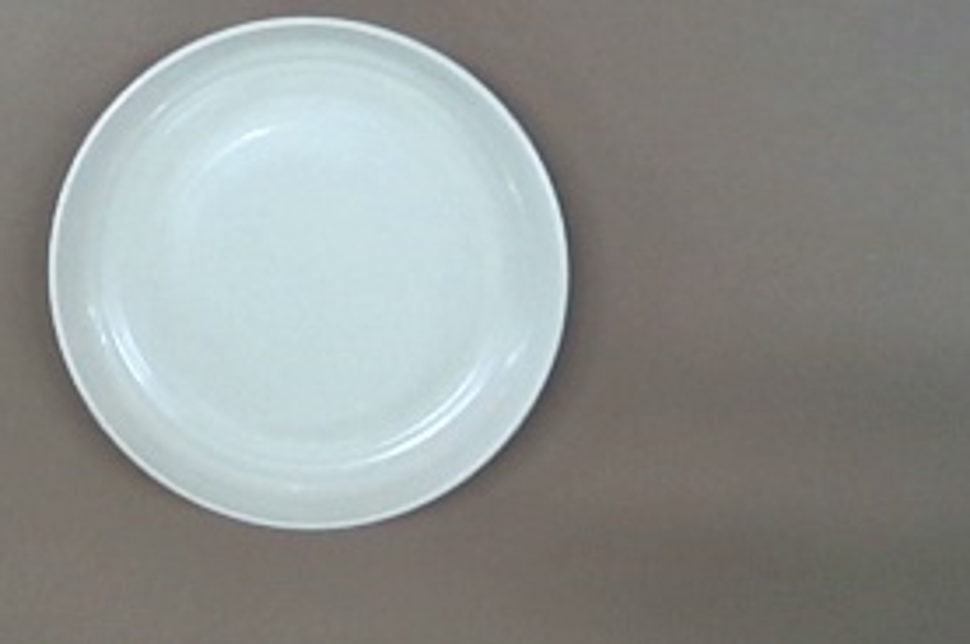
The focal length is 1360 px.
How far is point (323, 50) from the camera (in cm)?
51.5
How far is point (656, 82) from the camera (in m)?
0.525
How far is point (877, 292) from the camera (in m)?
0.531
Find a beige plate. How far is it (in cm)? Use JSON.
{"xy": [309, 271], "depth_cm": 53.7}
